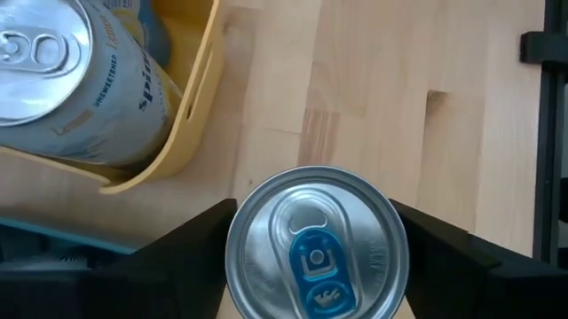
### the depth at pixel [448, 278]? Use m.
0.07 m.

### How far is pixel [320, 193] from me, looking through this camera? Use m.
0.08 m.

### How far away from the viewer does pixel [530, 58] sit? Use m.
0.23 m.

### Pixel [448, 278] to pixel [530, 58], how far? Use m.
0.25 m.

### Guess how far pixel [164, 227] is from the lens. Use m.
0.21 m.

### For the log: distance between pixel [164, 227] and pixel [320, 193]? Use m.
0.17 m.

